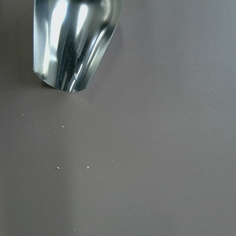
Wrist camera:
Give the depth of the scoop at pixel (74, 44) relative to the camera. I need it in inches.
10.7
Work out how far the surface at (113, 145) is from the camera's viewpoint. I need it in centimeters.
30.0
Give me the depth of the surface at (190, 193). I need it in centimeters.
30.9
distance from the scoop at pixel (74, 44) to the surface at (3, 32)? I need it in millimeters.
97
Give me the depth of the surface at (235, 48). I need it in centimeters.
29.8
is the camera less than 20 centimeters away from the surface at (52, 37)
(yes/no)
no
